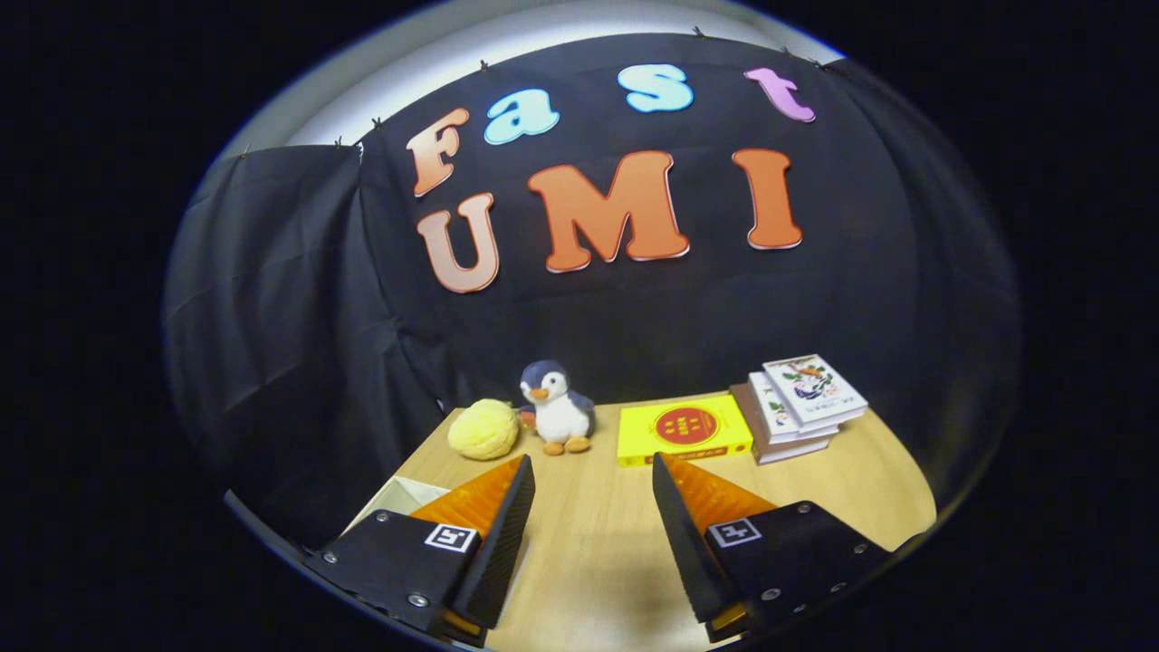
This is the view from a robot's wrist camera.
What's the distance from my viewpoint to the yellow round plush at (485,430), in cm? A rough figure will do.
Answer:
57 cm
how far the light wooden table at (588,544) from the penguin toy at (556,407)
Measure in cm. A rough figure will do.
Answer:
31 cm
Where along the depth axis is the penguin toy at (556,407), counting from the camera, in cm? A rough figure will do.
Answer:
58 cm
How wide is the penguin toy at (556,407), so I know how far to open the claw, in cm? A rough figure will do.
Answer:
12 cm
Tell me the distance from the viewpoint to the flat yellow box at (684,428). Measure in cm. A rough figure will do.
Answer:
52 cm
